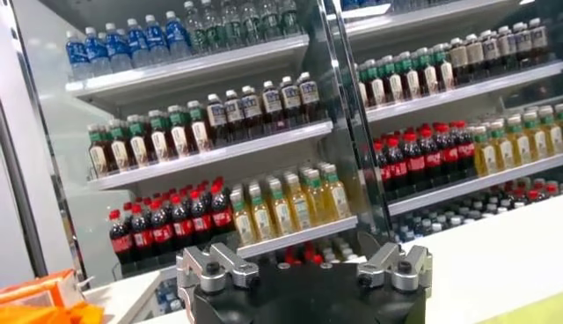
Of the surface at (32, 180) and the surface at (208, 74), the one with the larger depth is the surface at (32, 180).
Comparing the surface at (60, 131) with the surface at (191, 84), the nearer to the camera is the surface at (60, 131).
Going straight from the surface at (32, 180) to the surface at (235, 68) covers 1.205m.
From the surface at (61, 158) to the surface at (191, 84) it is 0.554m.
